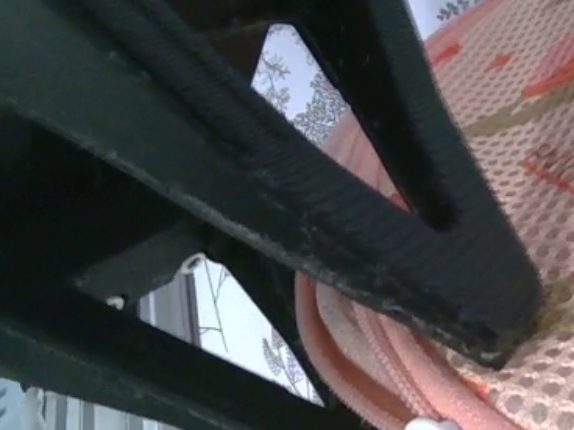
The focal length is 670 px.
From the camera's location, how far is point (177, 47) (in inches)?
3.01

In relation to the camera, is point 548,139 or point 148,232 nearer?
point 548,139

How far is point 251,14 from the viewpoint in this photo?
104 mm

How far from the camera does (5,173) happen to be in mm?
115

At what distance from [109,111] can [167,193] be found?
0.011 metres

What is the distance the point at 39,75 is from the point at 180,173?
17mm

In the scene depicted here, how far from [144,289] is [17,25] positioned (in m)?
0.069

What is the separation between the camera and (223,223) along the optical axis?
81 mm

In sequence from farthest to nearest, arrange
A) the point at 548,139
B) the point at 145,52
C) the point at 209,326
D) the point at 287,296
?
the point at 209,326 > the point at 287,296 > the point at 548,139 > the point at 145,52

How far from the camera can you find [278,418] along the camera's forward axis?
0.348 ft

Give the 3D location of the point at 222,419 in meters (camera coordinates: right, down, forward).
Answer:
(-0.009, 0.031, 0.105)

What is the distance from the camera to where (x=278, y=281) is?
5.12 inches

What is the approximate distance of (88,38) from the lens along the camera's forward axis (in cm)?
7.2

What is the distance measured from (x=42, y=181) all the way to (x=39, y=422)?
0.798ft

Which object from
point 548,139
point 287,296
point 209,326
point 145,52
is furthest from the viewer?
point 209,326

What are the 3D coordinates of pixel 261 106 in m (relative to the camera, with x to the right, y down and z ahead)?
(-0.002, -0.012, 0.079)

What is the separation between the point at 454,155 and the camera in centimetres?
9.2

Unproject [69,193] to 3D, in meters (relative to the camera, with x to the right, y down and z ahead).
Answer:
(-0.037, -0.003, 0.128)

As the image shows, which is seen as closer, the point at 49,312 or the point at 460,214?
the point at 460,214

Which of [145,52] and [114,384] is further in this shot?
[114,384]

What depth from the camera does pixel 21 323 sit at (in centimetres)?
11.0

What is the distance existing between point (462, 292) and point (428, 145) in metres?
0.023
